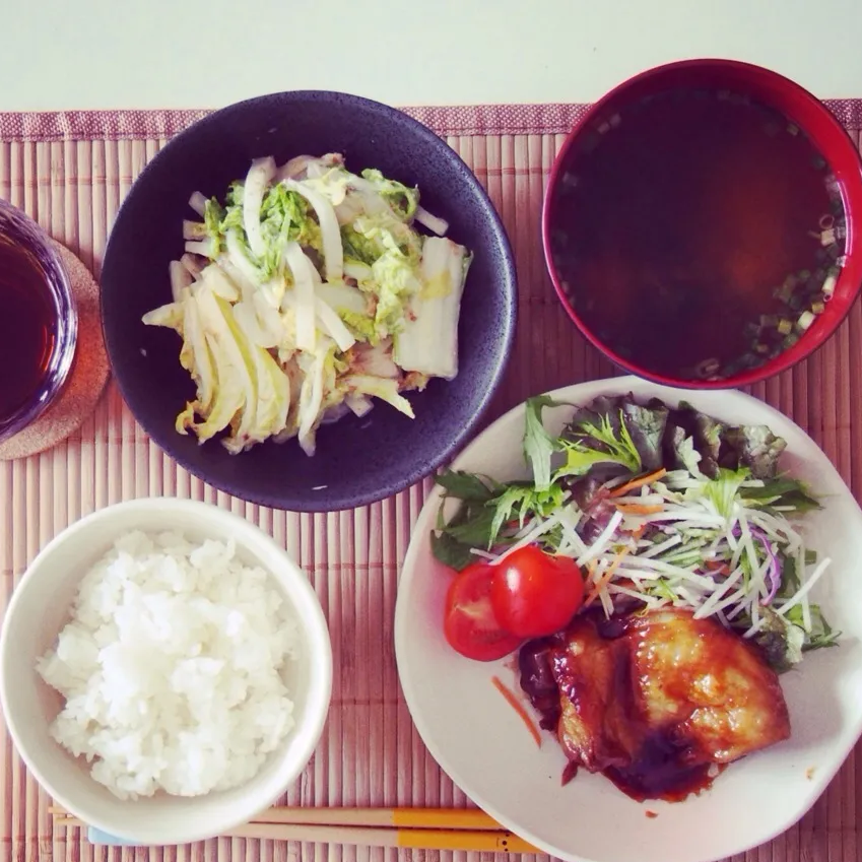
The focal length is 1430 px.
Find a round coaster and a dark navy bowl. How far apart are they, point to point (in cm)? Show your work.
Round coaster: pixel (77, 381), depth ≈ 53.8 cm
Dark navy bowl: pixel (351, 439), depth ≈ 53.2 cm
Difference in the image plane ≈ 10.6 cm
Depth difference = 53.8 − 53.2 = 0.6 cm
Straight-line distance = √(difference in the image plane² + depth difference²) = √(10.6² + 0.6²) = 10.6 cm
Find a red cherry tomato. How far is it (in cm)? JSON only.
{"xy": [535, 592], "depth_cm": 51.7}
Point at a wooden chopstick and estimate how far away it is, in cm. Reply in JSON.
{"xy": [372, 831], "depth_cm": 55.2}
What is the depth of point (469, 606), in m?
0.525
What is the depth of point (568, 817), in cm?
54.2
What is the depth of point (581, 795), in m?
0.547
